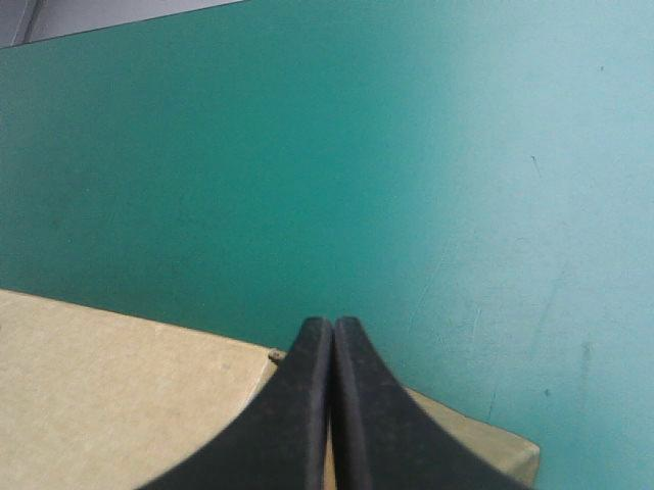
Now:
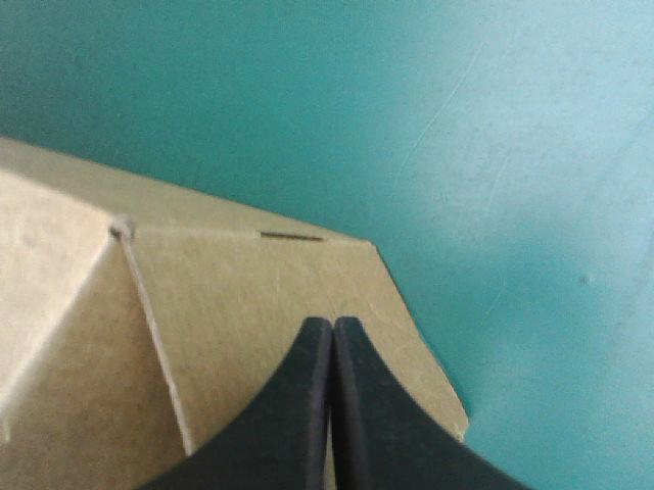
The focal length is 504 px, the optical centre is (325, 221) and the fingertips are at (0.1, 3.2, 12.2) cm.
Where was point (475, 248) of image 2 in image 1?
[469, 377]
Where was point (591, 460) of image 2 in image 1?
out of view
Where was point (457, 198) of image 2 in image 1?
[450, 341]
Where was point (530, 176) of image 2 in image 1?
[496, 321]
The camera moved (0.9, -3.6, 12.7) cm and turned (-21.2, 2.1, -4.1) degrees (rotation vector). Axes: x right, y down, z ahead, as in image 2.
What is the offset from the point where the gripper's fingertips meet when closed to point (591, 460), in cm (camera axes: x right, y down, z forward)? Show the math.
Match in image 1: out of view, so can't triangulate
Depth ≈ 23.8 cm
Right of the camera ≈ 12.4 cm
Down from the camera ≈ 11.2 cm
From the fingertips = (right, down, depth) - fingertips = (12.4, 11.2, 23.8) - (0.1, 3.2, 12.2) = (12.3, 8.0, 11.6) cm
Between the fingers? no
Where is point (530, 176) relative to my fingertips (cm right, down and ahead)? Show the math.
Match in image 1: (496, 321)
Lens distortion: small
With the camera's turn undone = (496, 321) rotated by (21.2, -2.1, 4.1) degrees = (473, 144)
Shift in x = 473 - 530 = -57 px
Pixels from centre = 473 - 325 = 148 px
Depth = (focal length · move right - pixels from centre · move ahead) / shift = (504 · 0.9 - 148 · 12.7) / (-57) = (453.6 - 1879.6) / (-57) = -1426 / (-57) = 25.0 cm
Right of the camera = (x - centre x) · depth / focal length = (530 - 325) · 25.0 / 504 = 10.2 cm
Down from the camera = (y - centre y) · depth / focal length = (176 - 221) · 25.0 / 504 = -2.2 cm
From the fingertips = (right, down, depth) - fingertips = (10.2, -2.2, 25.0) - (0.1, 3.2, 12.2) = (10.1, -5.4, 12.8) cm
Between the fingers? no
